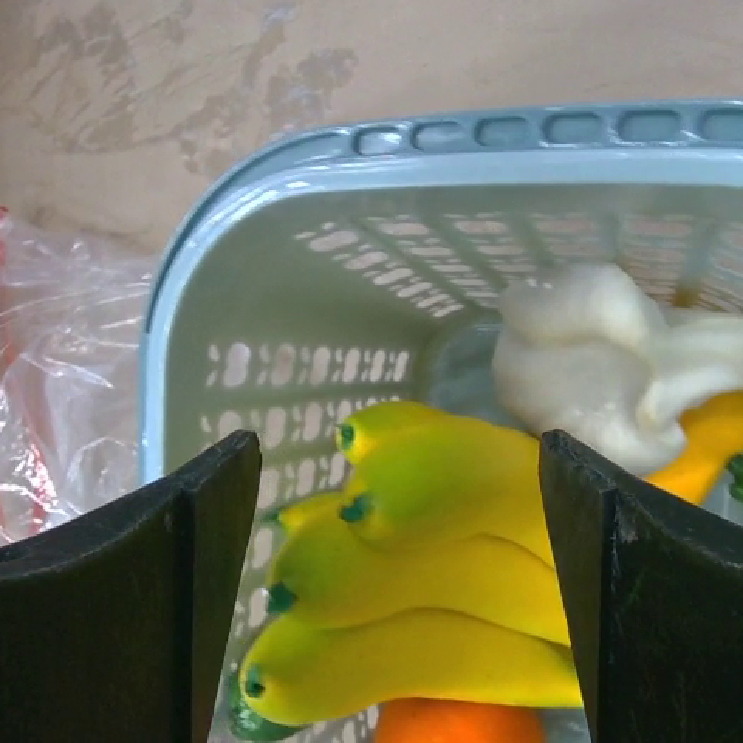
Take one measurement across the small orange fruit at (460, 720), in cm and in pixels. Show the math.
Physical span ≈ 6.2 cm
Opposite edges: (380, 720), (539, 720)
Span in pixels = 539 - 380 = 159 px
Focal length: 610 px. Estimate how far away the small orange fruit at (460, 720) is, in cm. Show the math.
Depth = focal length × physical span / span in pixels = 610 × 6.2 / 159 = 23.8 cm
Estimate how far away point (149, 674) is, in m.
0.087
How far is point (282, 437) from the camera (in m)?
0.217
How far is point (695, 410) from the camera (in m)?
0.200
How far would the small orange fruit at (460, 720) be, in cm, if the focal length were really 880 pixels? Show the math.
Depth = focal length × physical span / span in pixels = 880 × 6.2 / 159 = 34.3 cm
